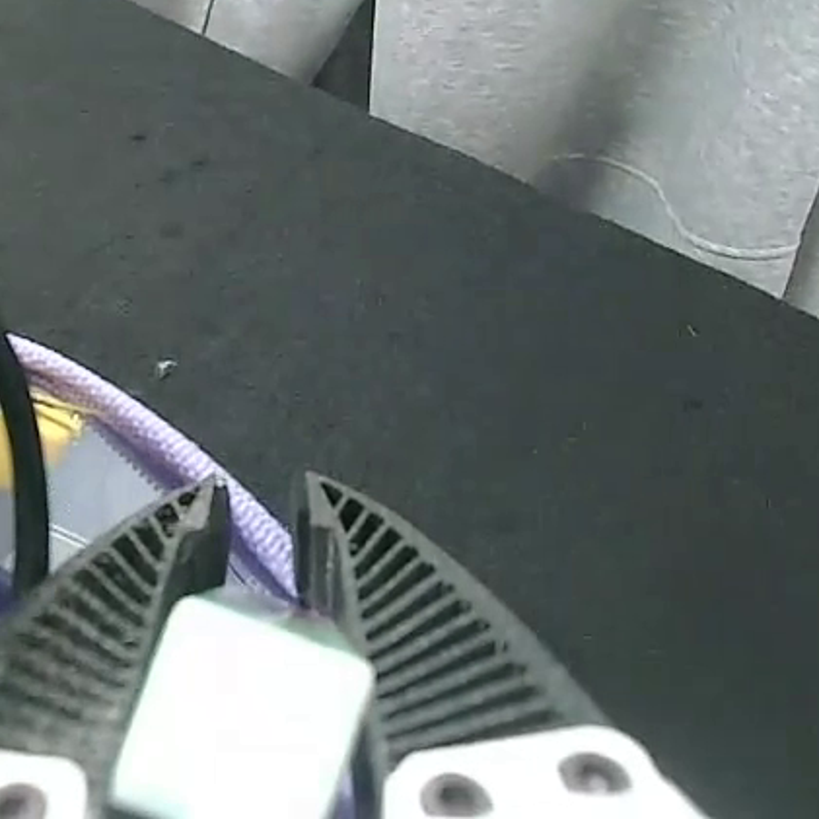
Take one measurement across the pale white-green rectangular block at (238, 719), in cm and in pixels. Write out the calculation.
Real span ≈ 2.0 cm
Edges: (145, 685), (349, 760)
Apparent span = √((349 − 145)² + (760 − 685)²) = 217 px
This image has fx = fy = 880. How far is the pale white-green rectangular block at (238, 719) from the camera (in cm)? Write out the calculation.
Distance = focal length × real span ÷ apparent span = 880 × 2.0 ÷ 217 = 8.1 cm
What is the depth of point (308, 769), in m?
0.079
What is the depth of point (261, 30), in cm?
54.7
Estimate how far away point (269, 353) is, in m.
0.371
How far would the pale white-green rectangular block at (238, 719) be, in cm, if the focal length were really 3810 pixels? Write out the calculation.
Distance = focal length × real span ÷ apparent span = 3810 × 2.0 ÷ 217 = 35.1 cm
